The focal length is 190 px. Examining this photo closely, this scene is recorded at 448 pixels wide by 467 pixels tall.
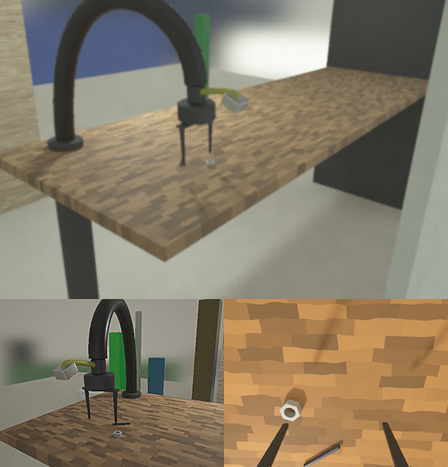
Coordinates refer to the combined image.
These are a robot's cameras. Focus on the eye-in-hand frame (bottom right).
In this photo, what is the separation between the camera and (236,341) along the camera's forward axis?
0.186m

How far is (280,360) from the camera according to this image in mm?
191

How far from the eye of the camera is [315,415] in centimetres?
21.4

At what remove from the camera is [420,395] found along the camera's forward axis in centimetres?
19.4

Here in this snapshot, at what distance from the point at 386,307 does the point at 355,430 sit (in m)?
0.134

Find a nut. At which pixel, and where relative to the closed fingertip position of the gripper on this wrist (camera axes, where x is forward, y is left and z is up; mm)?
[289,414], offset (34, 50, 4)

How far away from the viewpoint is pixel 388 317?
0.166 metres

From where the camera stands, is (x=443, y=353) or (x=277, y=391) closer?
(x=443, y=353)

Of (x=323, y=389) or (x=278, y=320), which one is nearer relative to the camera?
(x=278, y=320)

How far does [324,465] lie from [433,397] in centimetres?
15.5

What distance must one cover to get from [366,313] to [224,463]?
259mm

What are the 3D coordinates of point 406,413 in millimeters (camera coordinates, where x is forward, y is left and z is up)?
(204, -76, -34)

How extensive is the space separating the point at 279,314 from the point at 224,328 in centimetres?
5.7

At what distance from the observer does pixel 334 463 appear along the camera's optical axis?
24.1cm

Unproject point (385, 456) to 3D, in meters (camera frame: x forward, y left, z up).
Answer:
(0.229, -0.060, -0.089)

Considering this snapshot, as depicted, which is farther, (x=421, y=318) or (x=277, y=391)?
(x=277, y=391)

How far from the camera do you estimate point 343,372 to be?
0.624ft

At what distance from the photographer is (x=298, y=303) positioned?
16.8 centimetres
